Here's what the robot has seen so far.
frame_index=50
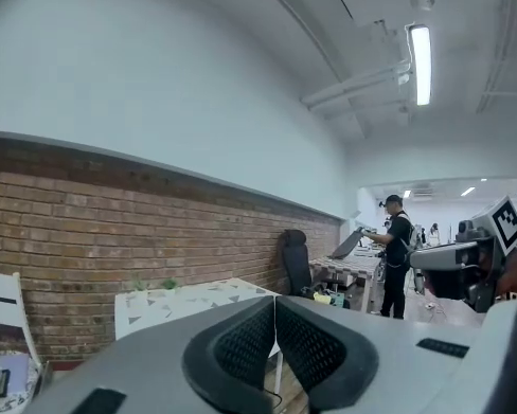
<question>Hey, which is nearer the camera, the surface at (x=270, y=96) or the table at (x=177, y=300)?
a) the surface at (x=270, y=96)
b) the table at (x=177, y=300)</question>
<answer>b)</answer>
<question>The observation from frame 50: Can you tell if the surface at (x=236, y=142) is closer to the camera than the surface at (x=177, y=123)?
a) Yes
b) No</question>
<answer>b)</answer>
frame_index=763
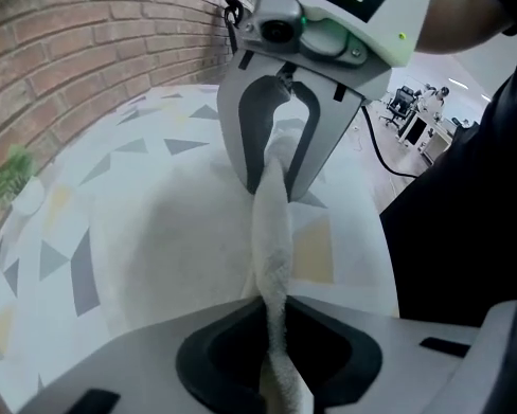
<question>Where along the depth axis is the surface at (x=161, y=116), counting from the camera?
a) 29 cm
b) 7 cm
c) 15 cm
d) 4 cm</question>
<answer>a)</answer>
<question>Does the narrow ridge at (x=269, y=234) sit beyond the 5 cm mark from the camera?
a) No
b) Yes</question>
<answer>b)</answer>
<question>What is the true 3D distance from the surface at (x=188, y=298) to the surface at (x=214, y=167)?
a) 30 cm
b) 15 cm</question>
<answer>b)</answer>
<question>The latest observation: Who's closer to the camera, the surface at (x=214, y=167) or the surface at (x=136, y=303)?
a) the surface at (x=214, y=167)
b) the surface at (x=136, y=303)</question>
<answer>b)</answer>
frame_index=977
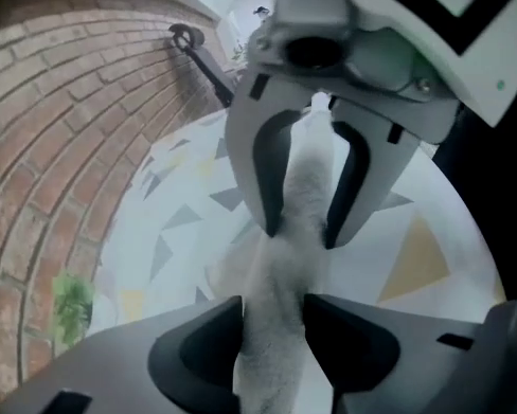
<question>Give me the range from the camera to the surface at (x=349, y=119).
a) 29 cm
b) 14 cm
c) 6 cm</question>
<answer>c)</answer>
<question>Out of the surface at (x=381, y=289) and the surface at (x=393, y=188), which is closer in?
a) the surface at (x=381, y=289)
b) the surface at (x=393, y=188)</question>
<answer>a)</answer>
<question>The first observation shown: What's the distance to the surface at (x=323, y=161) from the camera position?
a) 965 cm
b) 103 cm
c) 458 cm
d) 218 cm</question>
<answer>d)</answer>
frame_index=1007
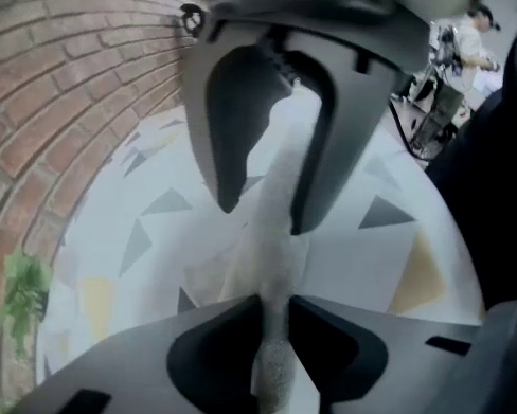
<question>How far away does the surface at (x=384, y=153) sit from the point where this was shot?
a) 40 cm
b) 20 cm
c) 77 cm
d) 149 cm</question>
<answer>b)</answer>
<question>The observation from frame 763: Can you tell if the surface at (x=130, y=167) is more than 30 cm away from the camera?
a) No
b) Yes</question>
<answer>a)</answer>
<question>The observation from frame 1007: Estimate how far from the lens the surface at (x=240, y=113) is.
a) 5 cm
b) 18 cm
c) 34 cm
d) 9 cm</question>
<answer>d)</answer>
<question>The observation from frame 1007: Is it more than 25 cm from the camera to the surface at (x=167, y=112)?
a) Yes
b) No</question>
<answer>a)</answer>
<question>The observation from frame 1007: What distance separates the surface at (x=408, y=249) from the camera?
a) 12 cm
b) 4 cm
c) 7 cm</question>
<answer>a)</answer>
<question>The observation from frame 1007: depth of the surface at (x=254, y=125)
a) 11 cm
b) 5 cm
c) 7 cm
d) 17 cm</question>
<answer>a)</answer>
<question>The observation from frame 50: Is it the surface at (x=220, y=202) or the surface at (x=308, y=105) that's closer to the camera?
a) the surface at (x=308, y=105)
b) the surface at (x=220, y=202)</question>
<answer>b)</answer>
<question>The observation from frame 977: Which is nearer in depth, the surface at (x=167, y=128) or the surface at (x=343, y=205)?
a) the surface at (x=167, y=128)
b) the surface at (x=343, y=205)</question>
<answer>b)</answer>
